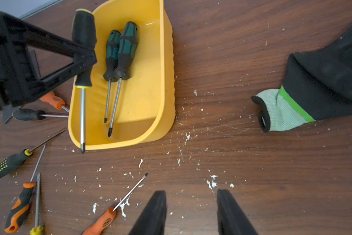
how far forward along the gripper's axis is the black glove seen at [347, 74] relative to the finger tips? approx. 12.0 cm
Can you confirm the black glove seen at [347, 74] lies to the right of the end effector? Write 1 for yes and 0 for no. 1
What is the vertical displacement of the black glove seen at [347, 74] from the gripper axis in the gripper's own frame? up: 3.6 cm
